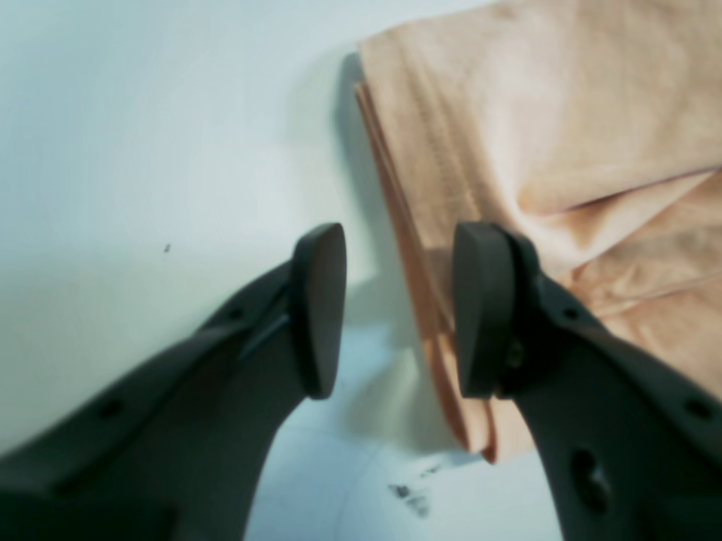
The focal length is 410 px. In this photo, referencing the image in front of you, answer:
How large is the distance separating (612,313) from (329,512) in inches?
4.91

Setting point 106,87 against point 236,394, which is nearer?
point 236,394

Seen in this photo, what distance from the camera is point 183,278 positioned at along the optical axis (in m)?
0.170

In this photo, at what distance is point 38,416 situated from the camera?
17.3cm

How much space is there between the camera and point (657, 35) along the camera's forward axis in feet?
0.478

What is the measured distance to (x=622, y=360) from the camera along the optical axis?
0.204 ft

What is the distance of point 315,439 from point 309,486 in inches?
0.66

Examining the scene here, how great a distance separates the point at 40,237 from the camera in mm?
182

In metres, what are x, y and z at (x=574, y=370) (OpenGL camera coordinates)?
(0.040, -0.019, -0.071)

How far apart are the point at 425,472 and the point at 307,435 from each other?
4.5cm

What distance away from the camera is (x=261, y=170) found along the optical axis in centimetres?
17.0

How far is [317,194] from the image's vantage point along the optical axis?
0.165 meters

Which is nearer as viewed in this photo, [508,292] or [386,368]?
[508,292]

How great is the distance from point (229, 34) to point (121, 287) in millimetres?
113

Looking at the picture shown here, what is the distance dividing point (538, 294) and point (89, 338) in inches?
6.72

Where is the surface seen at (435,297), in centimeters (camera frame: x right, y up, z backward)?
(2.7, -1.0, -14.4)

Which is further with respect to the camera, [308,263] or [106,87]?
[106,87]

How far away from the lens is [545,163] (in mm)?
143

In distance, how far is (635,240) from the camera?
13.5cm

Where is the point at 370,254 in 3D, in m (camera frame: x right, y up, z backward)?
(0.004, 0.006, -0.158)

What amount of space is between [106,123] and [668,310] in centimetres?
23.4
